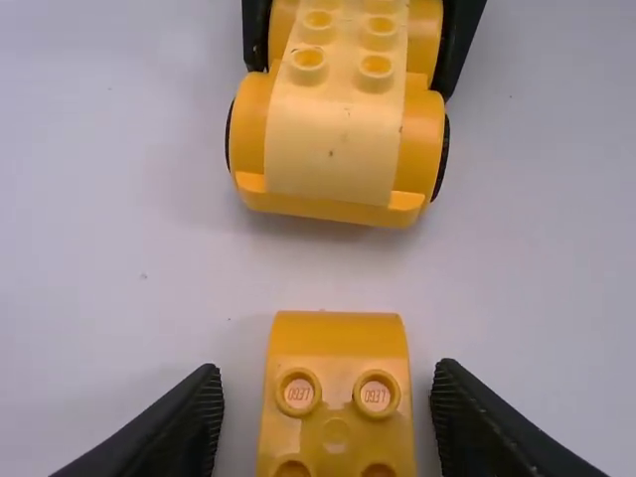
Operator: Which of the point at 404,224 and the orange brick near 338,348 is at the greater distance from the camera? Use a full sentence.
Robot: Of the point at 404,224 and the orange brick near 338,348, the more remote from the camera is the point at 404,224.
Operator: Please report the distance between the lens and the point at 428,62. No need to be exact. Use a full sentence.
Robot: The camera's distance to the point at 428,62 comes out to 12 cm.
Operator: Ranking the point at 471,402 and the point at 311,251 by distance from the camera, which comes out farther? Use a full sentence.
Robot: Measured from the camera, the farther of the point at 471,402 and the point at 311,251 is the point at 311,251.
Operator: Estimate, in the real 3D scene, the distance from the point at 247,188 to the orange brick near 338,348. No need to be exact. Use a full sentence.
Robot: The vector from the point at 247,188 to the orange brick near 338,348 has a length of 5 cm.
Operator: Estimate, in the real 3D scene, the distance from the point at 471,402 to the point at 311,251. No need to be exact. Use a full sentence.
Robot: The point at 471,402 and the point at 311,251 are 7 cm apart.
Operator: Quick one: depth of the point at 43,25? No need to be exact. Use a full sentence.
Robot: Looking through the camera, the point at 43,25 is about 18 cm away.
Operator: How far is the point at 247,188 from where the picture was taken? No need to be exact. Use a full sentence.
Robot: In this image, the depth of the point at 247,188 is roughly 10 cm.
